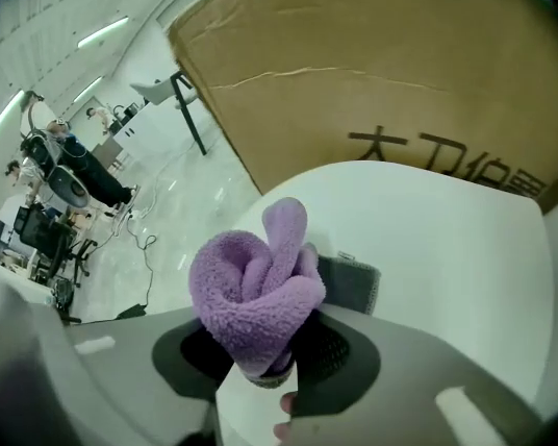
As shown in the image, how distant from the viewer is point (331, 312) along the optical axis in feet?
0.247

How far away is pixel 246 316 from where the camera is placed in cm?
6.0

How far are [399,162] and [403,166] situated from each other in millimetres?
20

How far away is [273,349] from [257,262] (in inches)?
1.76

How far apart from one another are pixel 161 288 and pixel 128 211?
1090mm

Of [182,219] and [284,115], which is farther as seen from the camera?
[182,219]

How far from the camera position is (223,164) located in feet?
3.320

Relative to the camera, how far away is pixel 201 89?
0.188 m

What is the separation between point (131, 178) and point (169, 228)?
1630 mm

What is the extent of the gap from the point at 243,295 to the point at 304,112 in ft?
0.720

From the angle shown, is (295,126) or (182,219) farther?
(182,219)

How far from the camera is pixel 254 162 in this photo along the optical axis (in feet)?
1.054

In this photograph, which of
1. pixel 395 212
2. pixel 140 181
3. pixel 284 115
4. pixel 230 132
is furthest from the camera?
pixel 140 181

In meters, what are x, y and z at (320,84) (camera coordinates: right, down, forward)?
(0.048, -0.156, 0.143)

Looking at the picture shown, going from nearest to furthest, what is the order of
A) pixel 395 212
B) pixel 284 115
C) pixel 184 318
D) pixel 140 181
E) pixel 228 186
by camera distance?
pixel 184 318, pixel 395 212, pixel 284 115, pixel 228 186, pixel 140 181

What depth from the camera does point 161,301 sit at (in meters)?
0.670

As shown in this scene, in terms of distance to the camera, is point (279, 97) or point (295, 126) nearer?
point (279, 97)

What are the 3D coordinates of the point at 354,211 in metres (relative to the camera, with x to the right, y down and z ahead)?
(0.089, -0.014, 0.176)

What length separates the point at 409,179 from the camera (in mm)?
162

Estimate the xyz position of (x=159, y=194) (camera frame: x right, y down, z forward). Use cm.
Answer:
(-101.4, -24.6, 113.2)

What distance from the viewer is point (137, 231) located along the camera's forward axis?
1.009 metres

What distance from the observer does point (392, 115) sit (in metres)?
0.138

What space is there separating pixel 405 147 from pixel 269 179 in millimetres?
272
